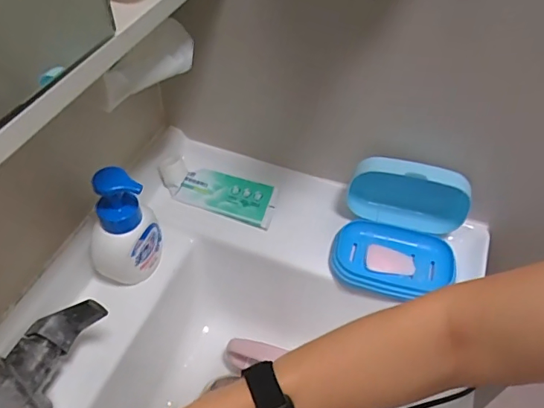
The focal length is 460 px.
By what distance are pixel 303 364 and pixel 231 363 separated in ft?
0.938

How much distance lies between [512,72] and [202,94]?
38.4 centimetres

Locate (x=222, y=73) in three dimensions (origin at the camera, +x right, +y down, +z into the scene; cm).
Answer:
(-6.3, -16.8, 59.4)

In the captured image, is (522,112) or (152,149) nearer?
(522,112)

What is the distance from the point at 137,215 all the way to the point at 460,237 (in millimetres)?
415

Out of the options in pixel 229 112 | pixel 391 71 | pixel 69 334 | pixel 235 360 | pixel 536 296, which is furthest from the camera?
pixel 229 112

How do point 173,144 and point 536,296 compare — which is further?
point 173,144

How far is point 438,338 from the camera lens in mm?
313

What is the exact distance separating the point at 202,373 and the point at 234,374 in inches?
2.31

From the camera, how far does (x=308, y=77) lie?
1.844 ft

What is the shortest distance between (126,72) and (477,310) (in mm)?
348

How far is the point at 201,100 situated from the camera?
0.651 m

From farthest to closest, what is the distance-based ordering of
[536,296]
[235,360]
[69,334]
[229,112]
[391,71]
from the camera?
[229,112]
[235,360]
[391,71]
[69,334]
[536,296]

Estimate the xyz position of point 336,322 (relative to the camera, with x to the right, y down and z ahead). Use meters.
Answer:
(0.087, 0.161, 0.629)

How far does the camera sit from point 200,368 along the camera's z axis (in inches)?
25.59

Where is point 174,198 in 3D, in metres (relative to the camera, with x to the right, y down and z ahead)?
(-0.139, -0.008, 0.657)

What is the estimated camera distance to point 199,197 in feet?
2.131

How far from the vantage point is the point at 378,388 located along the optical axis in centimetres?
32.7

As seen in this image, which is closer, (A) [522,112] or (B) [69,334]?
(B) [69,334]

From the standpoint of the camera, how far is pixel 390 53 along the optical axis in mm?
491

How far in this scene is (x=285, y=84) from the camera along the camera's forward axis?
23.12 inches

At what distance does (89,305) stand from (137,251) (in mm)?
104

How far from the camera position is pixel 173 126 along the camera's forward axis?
69.7 cm
